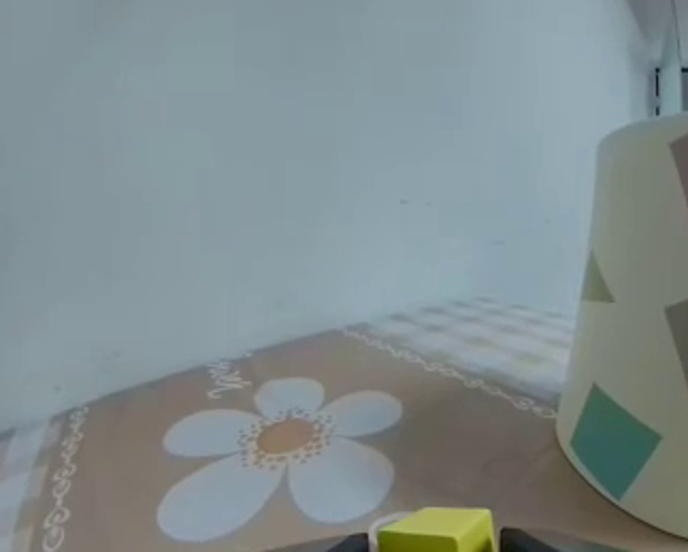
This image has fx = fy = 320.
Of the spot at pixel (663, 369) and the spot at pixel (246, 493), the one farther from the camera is the spot at pixel (246, 493).
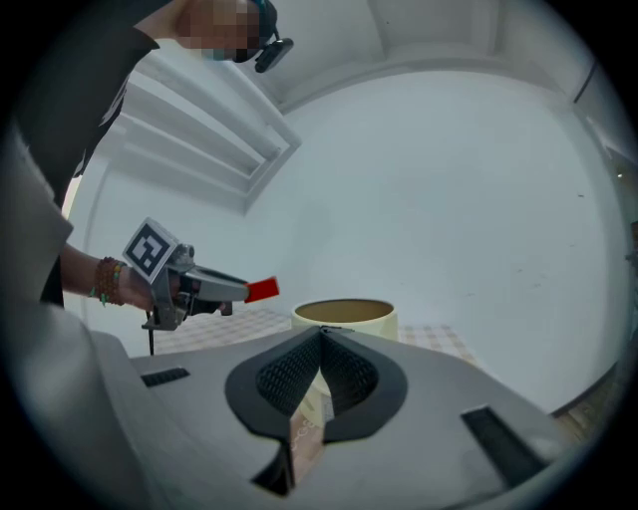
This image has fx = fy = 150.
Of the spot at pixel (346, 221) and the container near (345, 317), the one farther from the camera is the spot at pixel (346, 221).
